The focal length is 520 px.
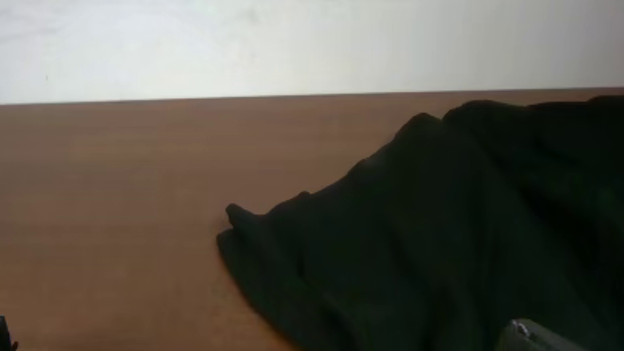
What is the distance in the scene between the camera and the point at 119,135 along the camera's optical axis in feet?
1.828

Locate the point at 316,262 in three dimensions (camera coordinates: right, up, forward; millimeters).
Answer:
(2, -60, 364)

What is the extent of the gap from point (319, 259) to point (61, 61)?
1.488ft

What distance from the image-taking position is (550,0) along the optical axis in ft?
1.961

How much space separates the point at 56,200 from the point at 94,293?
14.1 centimetres

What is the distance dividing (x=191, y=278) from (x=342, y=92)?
1.157 feet

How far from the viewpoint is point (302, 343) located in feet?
0.985

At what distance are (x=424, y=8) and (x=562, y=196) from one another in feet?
0.970

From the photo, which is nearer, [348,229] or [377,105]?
[348,229]

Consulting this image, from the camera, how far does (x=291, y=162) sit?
0.502m

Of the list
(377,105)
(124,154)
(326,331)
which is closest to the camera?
(326,331)

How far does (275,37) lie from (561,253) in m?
0.387

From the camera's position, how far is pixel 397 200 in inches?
16.58

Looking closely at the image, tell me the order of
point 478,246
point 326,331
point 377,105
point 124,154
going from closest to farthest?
1. point 326,331
2. point 478,246
3. point 124,154
4. point 377,105

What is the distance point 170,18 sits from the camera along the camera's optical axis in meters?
0.593

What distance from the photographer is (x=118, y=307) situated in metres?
0.339

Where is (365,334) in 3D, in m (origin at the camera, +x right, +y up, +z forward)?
(0.027, -0.082, 0.274)

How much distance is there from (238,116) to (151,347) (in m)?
0.330

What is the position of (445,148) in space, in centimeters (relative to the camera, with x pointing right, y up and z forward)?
(11.2, 2.3, 45.3)

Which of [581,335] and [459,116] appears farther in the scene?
[459,116]

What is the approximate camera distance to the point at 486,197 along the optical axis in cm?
40.4

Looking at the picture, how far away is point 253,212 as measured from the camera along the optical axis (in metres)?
0.432

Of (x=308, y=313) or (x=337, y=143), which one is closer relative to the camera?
(x=308, y=313)
